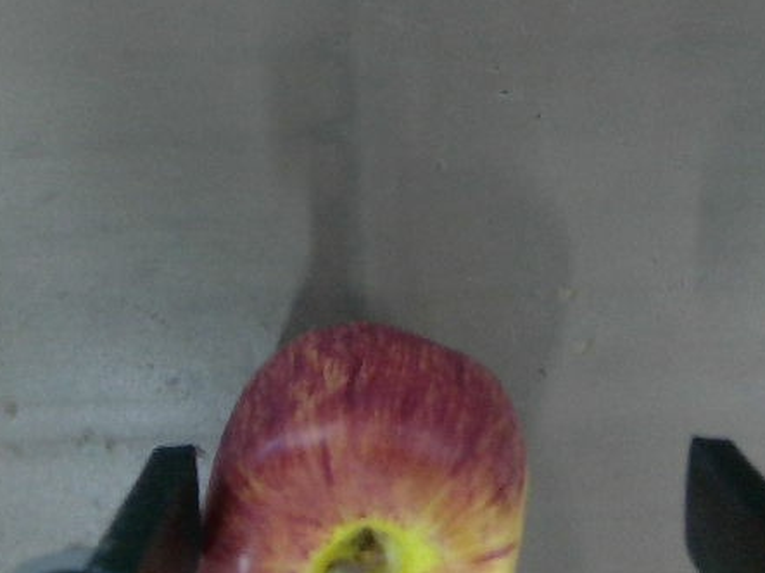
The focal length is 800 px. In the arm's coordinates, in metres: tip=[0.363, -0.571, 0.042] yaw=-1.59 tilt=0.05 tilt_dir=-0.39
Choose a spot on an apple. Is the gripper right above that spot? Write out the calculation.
Apple: pixel (366, 449)
Where the gripper would land: (438, 463)
Gap right in the picture ≈ -0.013 m
Gap up in the picture ≈ 0.013 m
Picture right, in the arm's axes = (cos(yaw), sin(yaw)) = (cos(-1.59), sin(-1.59)) = (-0.019, -1.000)
Picture up, in the arm's axes = (-sin(yaw), cos(yaw)) = (1.000, -0.019)
Move = gap right × picture right + gap up × picture up = -0.013 × (-0.019, -1.000) + 0.013 × (1.000, -0.019) = (0.013, 0.013) m
New position = tip + move = (0.363, -0.571) + (0.013, 0.013) = (0.376, -0.558) m
Distance to move = √(0.013² + 0.013²) = 0.018 m
Lined up (within 0.02 m)? 0.018 < 0.02, so yes
